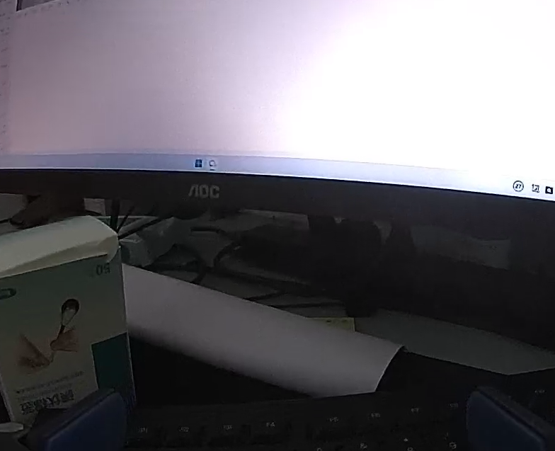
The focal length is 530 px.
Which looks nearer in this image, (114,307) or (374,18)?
(114,307)

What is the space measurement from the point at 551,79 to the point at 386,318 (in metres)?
0.224

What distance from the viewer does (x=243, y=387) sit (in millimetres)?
290

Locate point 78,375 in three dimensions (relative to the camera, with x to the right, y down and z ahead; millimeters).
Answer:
(-99, 72, 241)

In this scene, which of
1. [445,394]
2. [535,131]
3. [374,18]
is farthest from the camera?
[374,18]

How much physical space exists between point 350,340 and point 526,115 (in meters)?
0.159

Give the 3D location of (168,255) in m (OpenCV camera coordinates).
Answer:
(-0.119, 0.031, 0.570)

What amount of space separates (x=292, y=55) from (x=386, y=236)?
21.1 cm

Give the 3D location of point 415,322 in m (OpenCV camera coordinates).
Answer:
(0.106, 0.073, 0.391)

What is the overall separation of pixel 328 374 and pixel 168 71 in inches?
8.48

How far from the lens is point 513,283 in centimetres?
38.1

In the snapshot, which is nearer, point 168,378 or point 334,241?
point 168,378

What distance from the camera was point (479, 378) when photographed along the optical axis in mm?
293

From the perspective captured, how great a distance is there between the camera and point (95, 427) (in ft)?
0.364

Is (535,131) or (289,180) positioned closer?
(535,131)

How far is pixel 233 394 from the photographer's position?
0.944 feet

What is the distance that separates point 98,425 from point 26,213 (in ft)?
2.541

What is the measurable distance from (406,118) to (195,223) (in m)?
0.419

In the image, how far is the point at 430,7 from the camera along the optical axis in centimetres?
26.7

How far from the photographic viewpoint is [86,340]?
0.780ft

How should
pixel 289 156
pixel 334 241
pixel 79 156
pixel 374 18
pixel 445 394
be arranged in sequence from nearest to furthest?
1. pixel 445 394
2. pixel 374 18
3. pixel 289 156
4. pixel 79 156
5. pixel 334 241

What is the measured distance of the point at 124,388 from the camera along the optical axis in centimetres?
26.1

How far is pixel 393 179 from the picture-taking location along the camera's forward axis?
28.9cm
